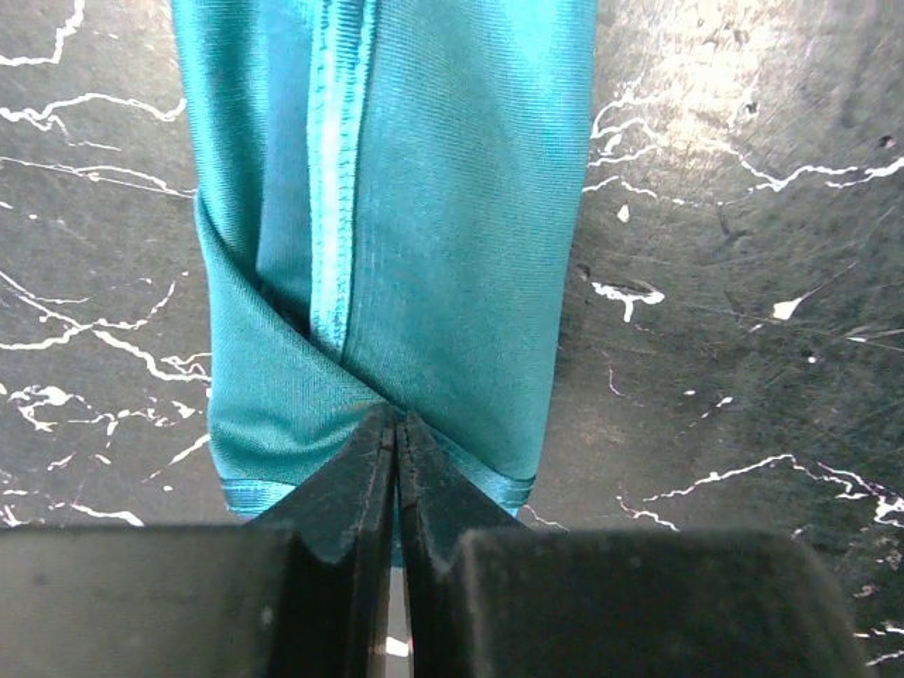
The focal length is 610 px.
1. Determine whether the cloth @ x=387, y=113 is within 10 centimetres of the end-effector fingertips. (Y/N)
Y.
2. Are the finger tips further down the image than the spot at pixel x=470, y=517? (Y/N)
N.
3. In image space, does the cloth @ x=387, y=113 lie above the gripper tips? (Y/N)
Y.
